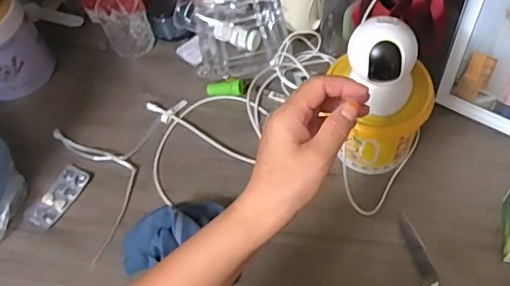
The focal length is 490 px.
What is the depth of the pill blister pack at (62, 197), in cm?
68.9
